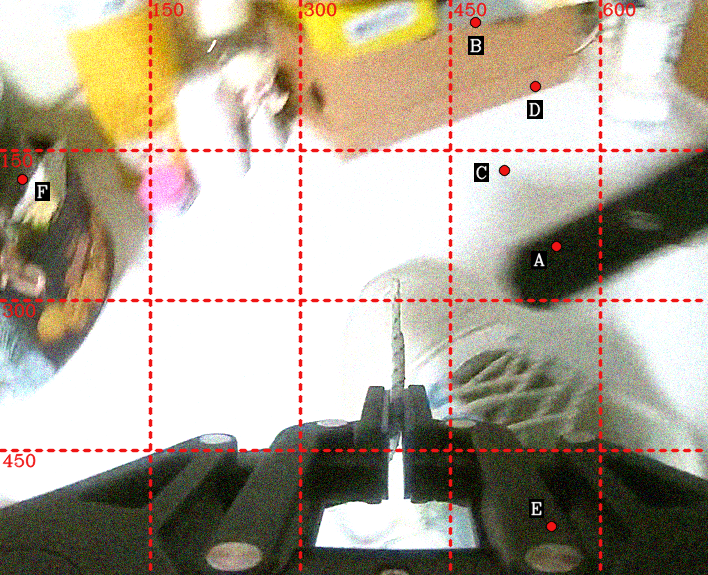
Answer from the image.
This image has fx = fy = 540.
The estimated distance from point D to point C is 13.9 cm.
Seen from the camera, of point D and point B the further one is point D.
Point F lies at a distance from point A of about 34.6 cm.
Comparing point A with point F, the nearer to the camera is point A.
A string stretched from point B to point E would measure 43.6 cm.
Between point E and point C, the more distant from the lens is point C.
